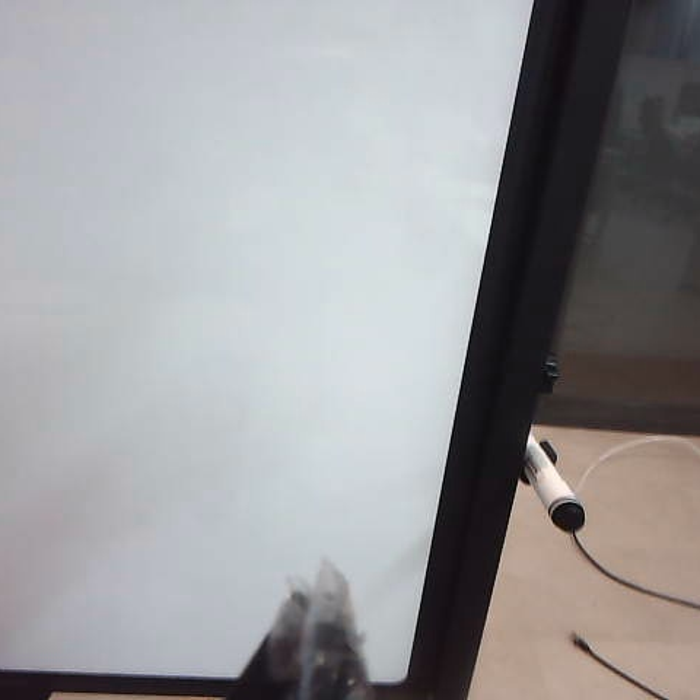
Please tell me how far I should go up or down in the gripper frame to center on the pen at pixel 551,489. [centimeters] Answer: down: 13.8 cm
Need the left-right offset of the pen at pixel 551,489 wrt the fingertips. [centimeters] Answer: right: 8.9 cm
